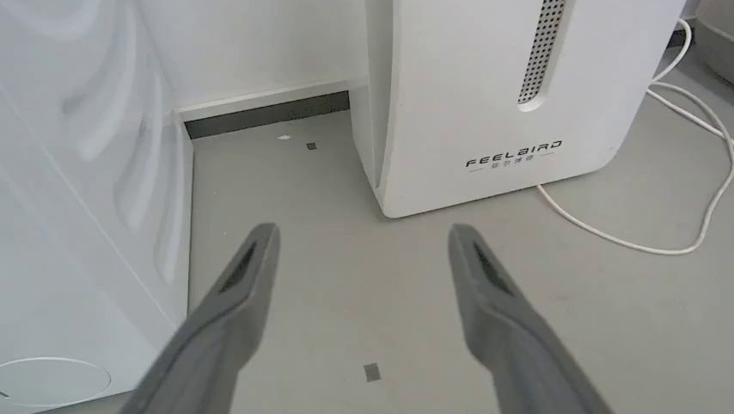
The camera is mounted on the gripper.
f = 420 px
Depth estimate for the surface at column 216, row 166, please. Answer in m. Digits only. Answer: 0.794
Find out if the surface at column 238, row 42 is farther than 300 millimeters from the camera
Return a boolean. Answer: True
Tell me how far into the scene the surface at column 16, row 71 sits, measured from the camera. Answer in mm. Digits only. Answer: 282
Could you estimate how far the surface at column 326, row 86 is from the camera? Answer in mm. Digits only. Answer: 845
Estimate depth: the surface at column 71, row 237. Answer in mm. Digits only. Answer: 309
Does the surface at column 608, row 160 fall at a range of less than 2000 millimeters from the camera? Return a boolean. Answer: True
